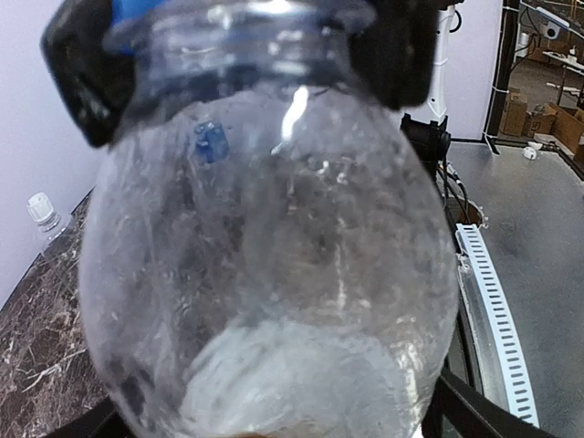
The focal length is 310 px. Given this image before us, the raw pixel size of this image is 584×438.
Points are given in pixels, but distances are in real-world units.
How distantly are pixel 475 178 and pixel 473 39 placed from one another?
12.80 inches

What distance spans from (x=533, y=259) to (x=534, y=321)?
0.406ft

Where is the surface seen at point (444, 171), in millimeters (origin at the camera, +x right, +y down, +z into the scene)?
(321, -97, 569)

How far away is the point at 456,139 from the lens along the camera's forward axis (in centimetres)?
71.2

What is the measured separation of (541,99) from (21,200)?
3952mm

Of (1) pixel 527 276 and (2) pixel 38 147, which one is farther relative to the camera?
(2) pixel 38 147

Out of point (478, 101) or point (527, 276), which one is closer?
point (527, 276)

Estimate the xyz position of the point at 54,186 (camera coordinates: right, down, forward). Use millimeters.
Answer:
(-526, -75, 580)

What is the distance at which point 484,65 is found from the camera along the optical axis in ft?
1.877

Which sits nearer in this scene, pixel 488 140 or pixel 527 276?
pixel 527 276

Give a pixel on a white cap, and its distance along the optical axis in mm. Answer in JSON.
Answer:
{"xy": [39, 206], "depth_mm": 312}

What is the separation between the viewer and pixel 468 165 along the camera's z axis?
609mm

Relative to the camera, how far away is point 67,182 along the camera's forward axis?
2.040ft

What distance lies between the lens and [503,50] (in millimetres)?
523

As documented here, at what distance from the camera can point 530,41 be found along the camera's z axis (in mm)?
482

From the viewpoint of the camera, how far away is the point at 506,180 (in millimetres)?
554

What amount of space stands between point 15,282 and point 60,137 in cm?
34.5

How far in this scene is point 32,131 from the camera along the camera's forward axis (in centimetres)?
50.2
